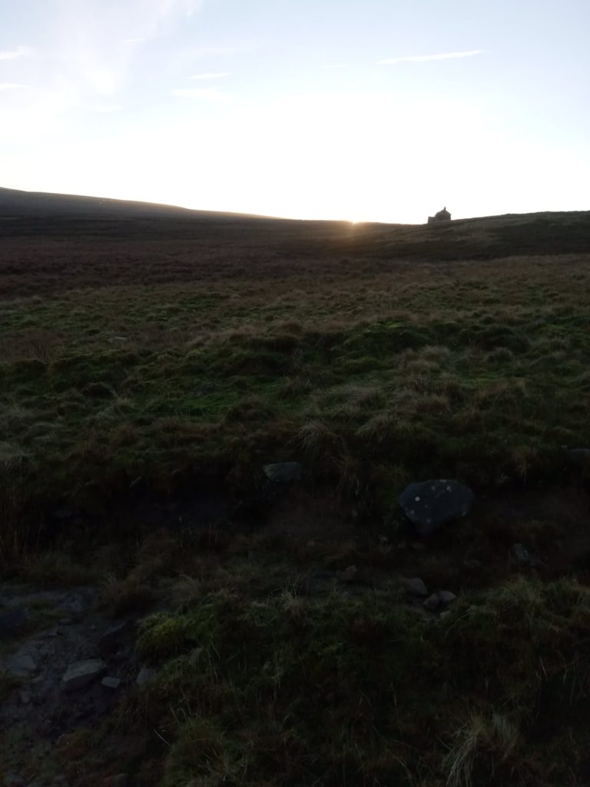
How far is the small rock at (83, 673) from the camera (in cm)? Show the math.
Endpoints: (61, 680), (105, 666)
Actual size ≈ 39.3 cm
Apparent size = √((105 − 61)² + (680 − 666)²) = 46 px
Focal length ≈ 620 px
Depth = focal length × actual size / apparent size = 620 × 39.3 / 46 = 529.7 cm
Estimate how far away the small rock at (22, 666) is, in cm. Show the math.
Endpoints: (7, 665), (37, 665)
Actual size ≈ 25.9 cm
Apparent size = 37 − 7 = 30 px
Depth = focal length × actual size / apparent size = 620 × 25.9 / 30 = 535.3 cm
